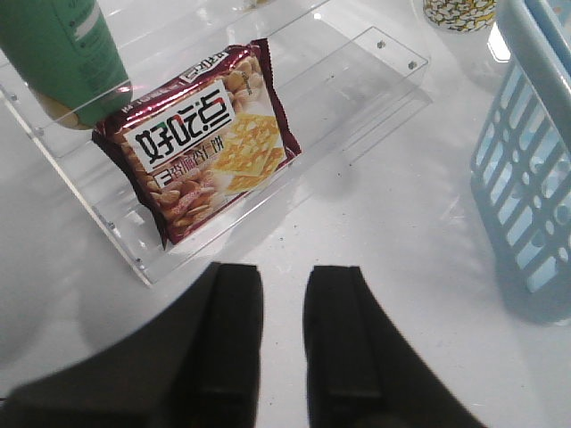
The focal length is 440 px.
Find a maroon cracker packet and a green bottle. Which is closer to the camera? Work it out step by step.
Maroon cracker packet: pixel (199, 142), depth: about 32.6 cm
Green bottle: pixel (58, 44), depth: about 26.5 cm
Depths: 26.5 < 32.6
Answer: green bottle
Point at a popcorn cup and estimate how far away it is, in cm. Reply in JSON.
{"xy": [457, 15], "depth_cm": 50.1}
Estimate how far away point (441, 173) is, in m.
0.418
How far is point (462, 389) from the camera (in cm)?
31.9
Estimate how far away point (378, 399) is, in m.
0.067
